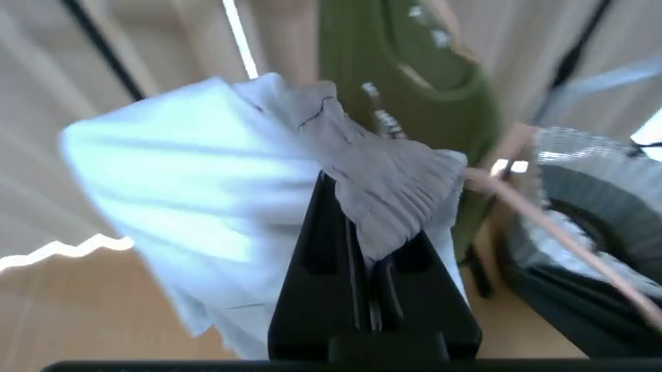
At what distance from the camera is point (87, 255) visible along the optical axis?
4.318 ft

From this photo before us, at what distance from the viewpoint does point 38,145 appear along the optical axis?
804 mm

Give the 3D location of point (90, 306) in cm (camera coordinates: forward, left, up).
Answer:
(121.3, 86.8, -45.5)

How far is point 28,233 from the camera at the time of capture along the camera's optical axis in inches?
44.69

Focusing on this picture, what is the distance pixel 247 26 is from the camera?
2.016 feet

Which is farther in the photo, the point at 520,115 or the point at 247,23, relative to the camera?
the point at 520,115

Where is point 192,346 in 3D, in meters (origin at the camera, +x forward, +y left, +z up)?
(1.106, 0.448, -0.548)

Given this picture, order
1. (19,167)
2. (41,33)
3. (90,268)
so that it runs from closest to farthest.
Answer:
1. (41,33)
2. (19,167)
3. (90,268)

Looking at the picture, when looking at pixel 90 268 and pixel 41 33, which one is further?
pixel 90 268

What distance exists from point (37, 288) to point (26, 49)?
1.09 meters

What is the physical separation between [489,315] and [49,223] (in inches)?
57.80

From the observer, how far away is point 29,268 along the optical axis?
1.31 metres

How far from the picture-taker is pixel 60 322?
3.918 ft

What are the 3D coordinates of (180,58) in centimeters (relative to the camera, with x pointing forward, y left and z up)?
(64.7, 28.4, 24.2)

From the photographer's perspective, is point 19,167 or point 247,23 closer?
point 247,23

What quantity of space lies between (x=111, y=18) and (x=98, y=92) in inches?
7.47

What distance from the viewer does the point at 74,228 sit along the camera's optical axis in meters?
1.14

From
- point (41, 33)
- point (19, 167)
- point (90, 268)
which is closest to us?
point (41, 33)

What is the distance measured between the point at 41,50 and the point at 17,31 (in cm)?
4.0

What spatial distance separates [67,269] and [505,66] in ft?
5.39

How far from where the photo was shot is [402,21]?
0.35 meters

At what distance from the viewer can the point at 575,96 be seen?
90.9cm

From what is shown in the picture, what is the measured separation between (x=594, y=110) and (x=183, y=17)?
110.5 centimetres
